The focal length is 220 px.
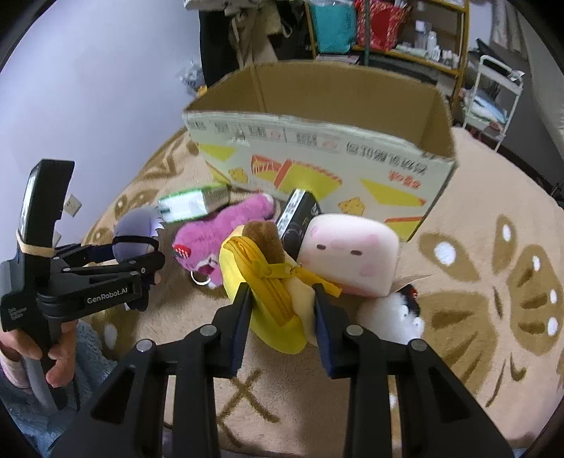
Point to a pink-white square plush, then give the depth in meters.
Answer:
[347, 252], 0.143 meters

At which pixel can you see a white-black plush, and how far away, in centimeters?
(394,313), 13.5 centimeters

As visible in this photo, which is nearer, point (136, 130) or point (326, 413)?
point (326, 413)

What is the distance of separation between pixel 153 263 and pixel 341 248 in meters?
0.171

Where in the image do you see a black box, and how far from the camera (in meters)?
(300, 218), 0.188 meters

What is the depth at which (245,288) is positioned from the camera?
105 millimetres

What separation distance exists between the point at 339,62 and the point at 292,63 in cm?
79.8

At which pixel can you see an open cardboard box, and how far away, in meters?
(317, 148), 0.149 meters

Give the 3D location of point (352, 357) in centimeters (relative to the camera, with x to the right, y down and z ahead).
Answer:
(2.5, 4.3, 6.4)

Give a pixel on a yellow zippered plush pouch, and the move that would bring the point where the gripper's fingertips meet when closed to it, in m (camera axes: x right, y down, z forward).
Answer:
[267,292], offset (-0.008, -0.008, -0.025)

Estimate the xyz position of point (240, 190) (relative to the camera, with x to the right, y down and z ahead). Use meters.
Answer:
(-0.052, -0.055, 0.268)

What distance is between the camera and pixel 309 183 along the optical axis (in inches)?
7.52

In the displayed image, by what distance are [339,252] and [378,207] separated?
0.062m

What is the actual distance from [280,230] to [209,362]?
0.428 ft

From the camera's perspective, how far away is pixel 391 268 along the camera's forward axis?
0.470 ft

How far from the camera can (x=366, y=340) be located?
67mm

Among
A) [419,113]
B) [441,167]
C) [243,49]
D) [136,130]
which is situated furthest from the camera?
[136,130]

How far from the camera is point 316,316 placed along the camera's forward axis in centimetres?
10.0

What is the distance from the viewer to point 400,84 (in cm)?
17.4

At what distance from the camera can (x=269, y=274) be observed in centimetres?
10.8

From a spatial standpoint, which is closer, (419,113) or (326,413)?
(326,413)

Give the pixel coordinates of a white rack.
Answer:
[494, 94]

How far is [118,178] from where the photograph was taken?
89.6cm
